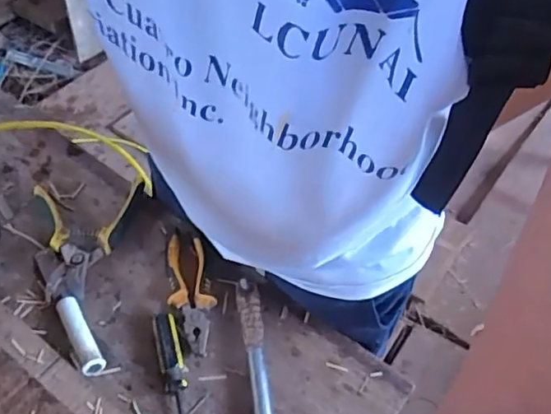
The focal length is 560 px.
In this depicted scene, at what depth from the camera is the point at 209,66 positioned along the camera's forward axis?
0.287 meters

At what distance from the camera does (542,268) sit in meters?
0.215

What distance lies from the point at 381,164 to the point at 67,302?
1.567ft

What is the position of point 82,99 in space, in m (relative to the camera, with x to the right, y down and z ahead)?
(-0.667, -0.373, 1.949)

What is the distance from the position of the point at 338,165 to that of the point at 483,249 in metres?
1.271

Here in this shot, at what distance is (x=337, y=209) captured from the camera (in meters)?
0.323

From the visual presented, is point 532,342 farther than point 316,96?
No

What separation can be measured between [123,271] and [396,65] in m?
0.531

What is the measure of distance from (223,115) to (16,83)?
6.839ft

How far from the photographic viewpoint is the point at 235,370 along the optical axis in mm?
606

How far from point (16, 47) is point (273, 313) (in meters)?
2.031

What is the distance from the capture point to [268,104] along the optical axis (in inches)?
10.49

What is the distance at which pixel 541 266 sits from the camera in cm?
21.6

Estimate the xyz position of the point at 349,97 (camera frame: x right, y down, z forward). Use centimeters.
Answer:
(3.4, -5.0, 25.7)

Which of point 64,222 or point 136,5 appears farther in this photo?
point 64,222

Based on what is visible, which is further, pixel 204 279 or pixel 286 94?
pixel 204 279

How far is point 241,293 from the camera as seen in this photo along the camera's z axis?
2.095 feet

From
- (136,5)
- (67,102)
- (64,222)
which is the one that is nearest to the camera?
(136,5)

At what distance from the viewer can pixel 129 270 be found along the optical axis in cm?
68.1

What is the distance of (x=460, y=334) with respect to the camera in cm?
141.9

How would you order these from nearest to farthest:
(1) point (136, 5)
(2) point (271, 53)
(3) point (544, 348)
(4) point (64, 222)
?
(3) point (544, 348), (2) point (271, 53), (1) point (136, 5), (4) point (64, 222)

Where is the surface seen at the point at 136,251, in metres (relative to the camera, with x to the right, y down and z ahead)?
(-0.171, 0.055, 0.693)

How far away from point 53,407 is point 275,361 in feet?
0.753
